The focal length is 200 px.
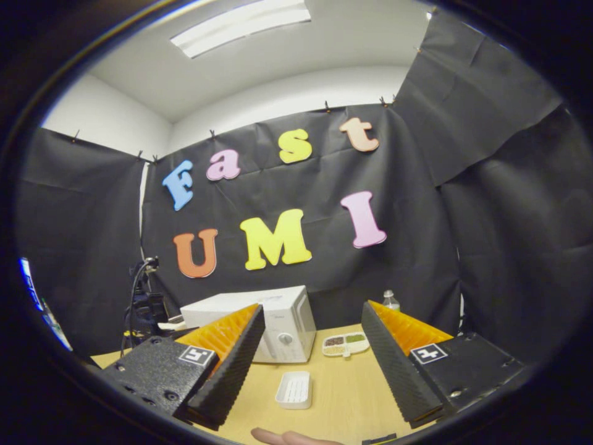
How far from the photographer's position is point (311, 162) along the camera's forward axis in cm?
104.8

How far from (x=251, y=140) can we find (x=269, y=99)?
1.025 m

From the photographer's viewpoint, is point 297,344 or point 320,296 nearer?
point 297,344

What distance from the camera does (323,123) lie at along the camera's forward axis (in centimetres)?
109.7

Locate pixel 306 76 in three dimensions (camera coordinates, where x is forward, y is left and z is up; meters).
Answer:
(1.687, -0.073, 1.915)

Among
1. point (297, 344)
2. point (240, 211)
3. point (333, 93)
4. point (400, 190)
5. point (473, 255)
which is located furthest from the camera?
point (333, 93)

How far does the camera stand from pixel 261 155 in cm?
111.0

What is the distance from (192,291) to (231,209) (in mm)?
591

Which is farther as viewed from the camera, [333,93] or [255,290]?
[333,93]

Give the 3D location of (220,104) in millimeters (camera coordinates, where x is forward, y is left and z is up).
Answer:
(1854, 942, 1611)

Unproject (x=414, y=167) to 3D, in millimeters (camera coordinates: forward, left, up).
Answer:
(902, -634, 343)

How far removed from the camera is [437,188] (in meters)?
0.840

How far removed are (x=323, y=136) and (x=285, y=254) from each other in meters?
0.795

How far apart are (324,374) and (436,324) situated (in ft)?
2.454

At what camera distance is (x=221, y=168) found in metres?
1.130

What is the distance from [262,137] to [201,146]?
457 millimetres

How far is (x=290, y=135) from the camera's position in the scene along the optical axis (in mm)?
1105

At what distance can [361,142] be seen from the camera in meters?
1.007

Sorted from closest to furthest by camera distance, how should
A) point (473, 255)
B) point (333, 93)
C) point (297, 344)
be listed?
point (297, 344) < point (473, 255) < point (333, 93)

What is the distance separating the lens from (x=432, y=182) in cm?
85.7

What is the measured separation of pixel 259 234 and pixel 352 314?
2.147 ft

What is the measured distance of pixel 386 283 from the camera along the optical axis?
82.7 centimetres

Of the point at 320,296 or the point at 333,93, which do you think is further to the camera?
the point at 333,93
